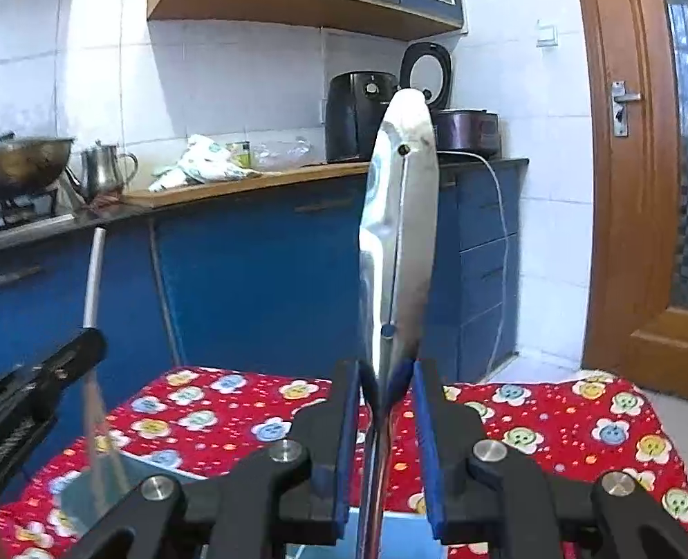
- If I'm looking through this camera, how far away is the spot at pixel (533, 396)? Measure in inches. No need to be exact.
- about 16in
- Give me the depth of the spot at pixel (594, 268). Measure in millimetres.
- about 1255mm
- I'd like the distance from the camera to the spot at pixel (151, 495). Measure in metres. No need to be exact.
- about 0.07m
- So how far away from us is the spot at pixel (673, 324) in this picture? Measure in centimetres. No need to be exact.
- about 107cm
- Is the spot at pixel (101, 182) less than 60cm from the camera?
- no
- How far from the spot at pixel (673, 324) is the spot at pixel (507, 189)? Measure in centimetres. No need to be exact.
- about 75cm
